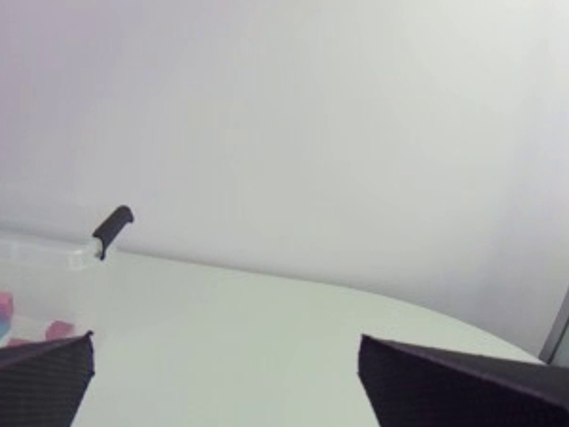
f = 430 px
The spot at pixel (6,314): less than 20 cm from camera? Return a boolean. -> False
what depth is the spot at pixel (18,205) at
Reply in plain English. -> That's 48.3 cm.
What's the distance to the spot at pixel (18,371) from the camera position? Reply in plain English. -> 6.1 cm from the camera.
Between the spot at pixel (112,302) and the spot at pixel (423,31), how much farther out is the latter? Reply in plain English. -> The spot at pixel (423,31) is farther by 10.5 cm.
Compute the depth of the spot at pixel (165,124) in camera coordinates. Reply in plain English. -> Roughly 73.4 cm.
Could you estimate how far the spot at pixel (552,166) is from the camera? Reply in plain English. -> About 78.7 cm.
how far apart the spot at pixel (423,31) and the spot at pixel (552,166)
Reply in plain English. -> roughly 39.4 cm
